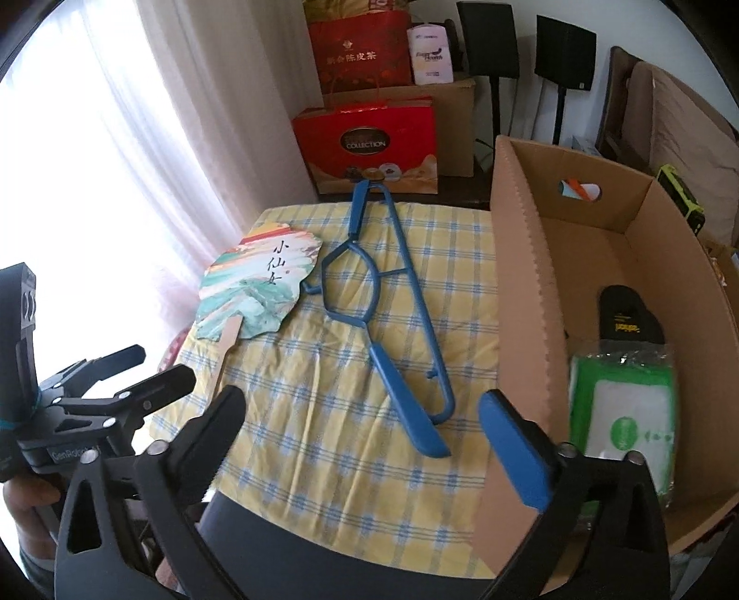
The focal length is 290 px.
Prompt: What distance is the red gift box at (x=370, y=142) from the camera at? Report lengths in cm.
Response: 57.2

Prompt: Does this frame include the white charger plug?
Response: No.

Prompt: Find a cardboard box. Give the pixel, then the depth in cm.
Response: (x=522, y=295), 17.6 cm

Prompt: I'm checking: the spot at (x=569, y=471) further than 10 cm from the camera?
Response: No.

